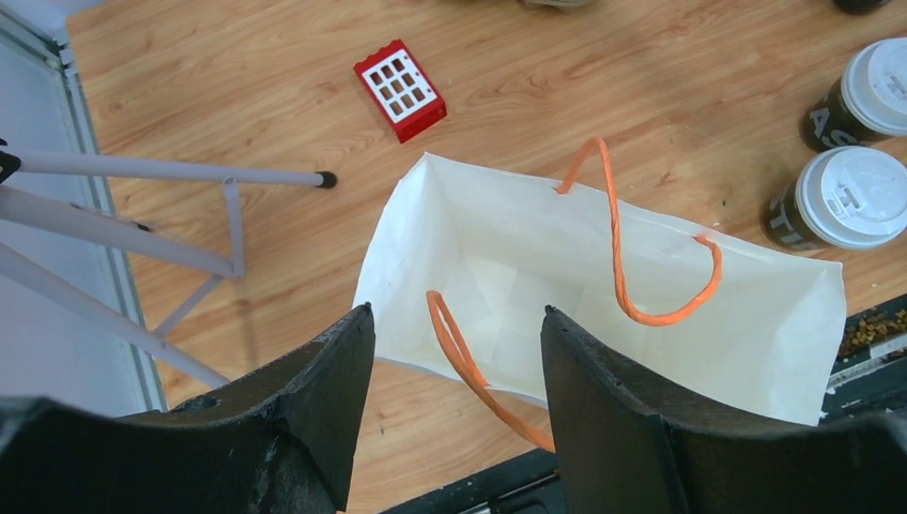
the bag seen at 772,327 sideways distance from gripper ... 16.6 centimetres right
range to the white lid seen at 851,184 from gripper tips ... 41.5 centimetres
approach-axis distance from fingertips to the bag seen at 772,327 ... 4.6 centimetres
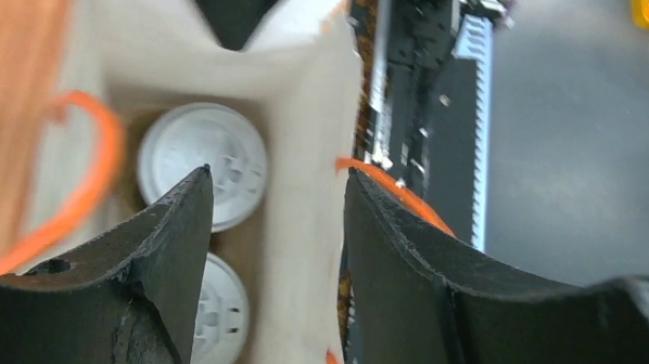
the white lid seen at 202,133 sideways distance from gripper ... 5.1 centimetres left
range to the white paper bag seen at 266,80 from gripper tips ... 12.5 centimetres
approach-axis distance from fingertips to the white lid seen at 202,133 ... 10.6 centimetres
